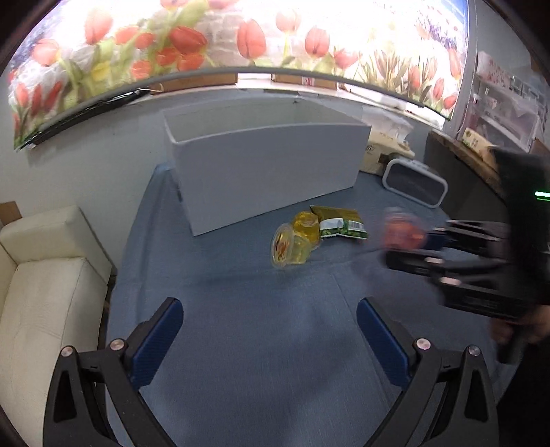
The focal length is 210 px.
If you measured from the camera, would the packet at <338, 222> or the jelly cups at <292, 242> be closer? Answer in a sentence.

It looks like the jelly cups is nearer.

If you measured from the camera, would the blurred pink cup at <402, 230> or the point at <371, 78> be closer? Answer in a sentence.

It looks like the blurred pink cup at <402, 230> is nearer.

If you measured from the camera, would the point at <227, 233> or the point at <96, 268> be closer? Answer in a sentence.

It looks like the point at <227, 233> is nearer.

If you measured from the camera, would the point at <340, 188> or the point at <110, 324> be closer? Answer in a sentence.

It looks like the point at <110, 324> is nearer.

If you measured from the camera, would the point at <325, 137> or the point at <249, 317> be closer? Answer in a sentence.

It looks like the point at <249, 317> is nearer.

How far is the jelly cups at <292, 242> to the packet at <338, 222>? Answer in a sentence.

That's roughly 7.8 centimeters.

